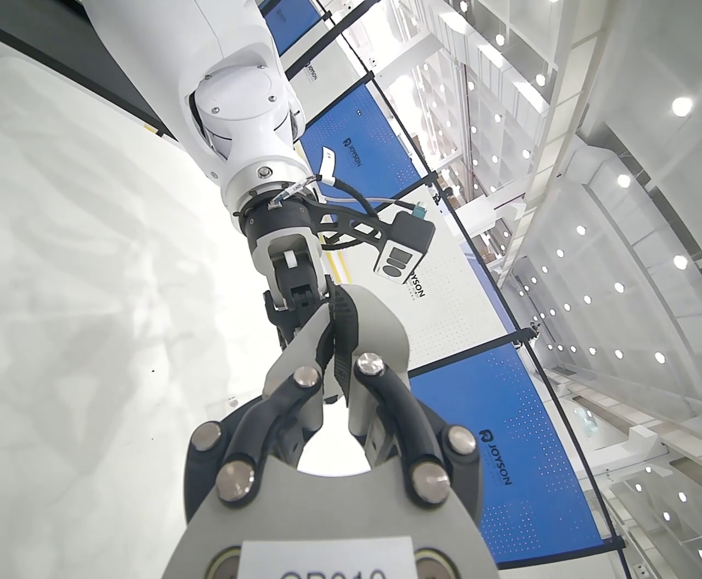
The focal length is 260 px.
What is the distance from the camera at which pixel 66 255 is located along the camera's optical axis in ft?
0.698

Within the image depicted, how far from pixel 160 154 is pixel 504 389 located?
2.177 meters

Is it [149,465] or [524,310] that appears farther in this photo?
[524,310]

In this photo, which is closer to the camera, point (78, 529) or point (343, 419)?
point (78, 529)

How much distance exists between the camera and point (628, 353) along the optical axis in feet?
14.569

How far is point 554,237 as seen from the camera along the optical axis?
4937 millimetres

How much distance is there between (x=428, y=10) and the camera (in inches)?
152.55

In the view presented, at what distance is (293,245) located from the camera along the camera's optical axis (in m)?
0.185

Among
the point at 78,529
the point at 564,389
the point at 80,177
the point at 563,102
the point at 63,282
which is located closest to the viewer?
the point at 78,529

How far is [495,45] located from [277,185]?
17.951 ft

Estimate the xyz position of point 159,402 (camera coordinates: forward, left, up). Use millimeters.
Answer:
(239, 166, -104)

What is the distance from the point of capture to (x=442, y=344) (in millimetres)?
2007

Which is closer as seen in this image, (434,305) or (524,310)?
(434,305)

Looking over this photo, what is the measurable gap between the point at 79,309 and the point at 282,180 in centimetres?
19.7

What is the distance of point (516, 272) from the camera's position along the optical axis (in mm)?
6233

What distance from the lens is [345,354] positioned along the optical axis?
0.103 metres

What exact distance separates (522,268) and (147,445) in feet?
24.366

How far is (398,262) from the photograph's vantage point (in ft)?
0.744

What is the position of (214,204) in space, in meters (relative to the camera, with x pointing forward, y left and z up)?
(0.436, 0.213, 0.140)

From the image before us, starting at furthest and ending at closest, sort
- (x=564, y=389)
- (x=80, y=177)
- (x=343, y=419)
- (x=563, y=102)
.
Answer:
(x=564, y=389), (x=563, y=102), (x=343, y=419), (x=80, y=177)

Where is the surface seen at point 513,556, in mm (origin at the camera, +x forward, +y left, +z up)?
(1590, -1140, -1756)

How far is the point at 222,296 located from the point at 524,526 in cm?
239.1

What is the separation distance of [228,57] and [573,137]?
5.261 meters
